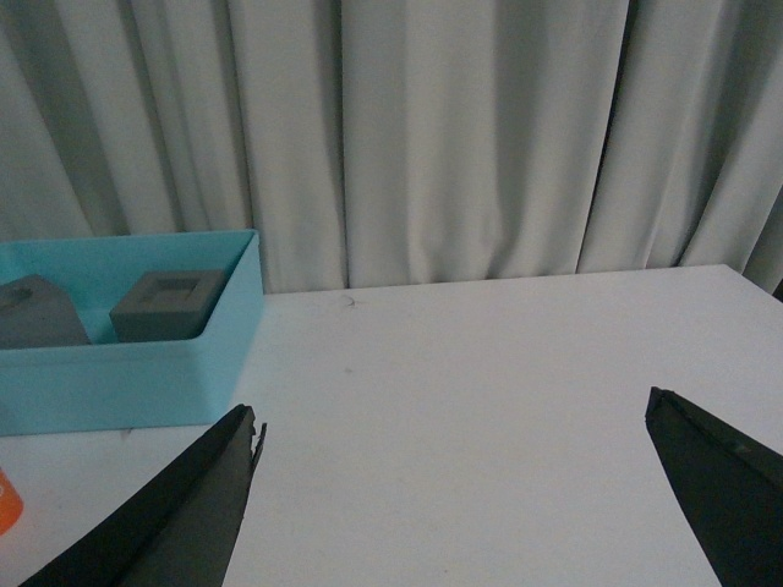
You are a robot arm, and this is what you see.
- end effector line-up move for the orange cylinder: 30.1 cm left, 25.2 cm down
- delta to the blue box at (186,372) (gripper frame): 18.7 cm left, 19.6 cm down, 25.7 cm forward
